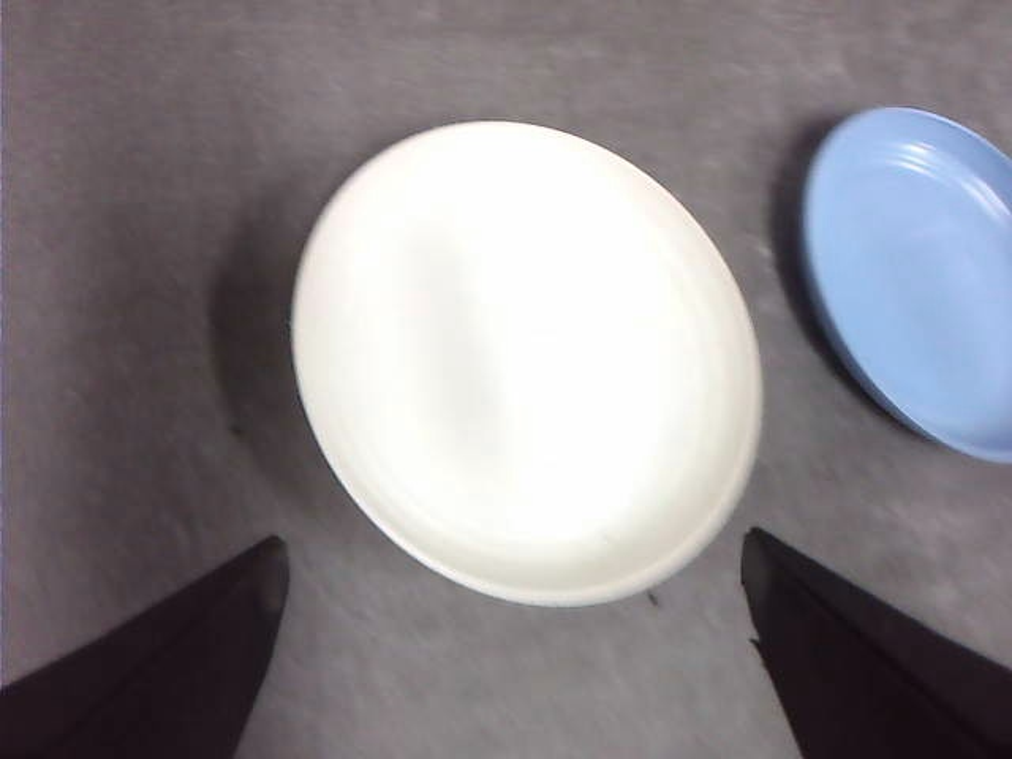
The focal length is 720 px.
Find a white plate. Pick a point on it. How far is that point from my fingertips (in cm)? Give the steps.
Where the fingertips would meet: pixel (523, 552), depth ≈ 12.3 cm
White plate: pixel (522, 356), depth ≈ 31.9 cm
Ahead = object depth - fingertip depth = 31.9 - 12.3 = 19.6 cm
Right of the fingertips ≈ 0.1 cm
Down from the fingertips ≈ -4.0 cm
Straight-line distance = sqrt(ahead^2 + right^2 + down^2) = sqrt(19.6^2 + 0.1^2 + (-4.0)^2) = 20.0 cm
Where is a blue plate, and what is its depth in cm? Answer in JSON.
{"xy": [917, 269], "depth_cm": 40.8}
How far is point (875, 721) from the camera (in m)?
0.084
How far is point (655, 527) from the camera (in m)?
0.299
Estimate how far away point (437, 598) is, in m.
0.280
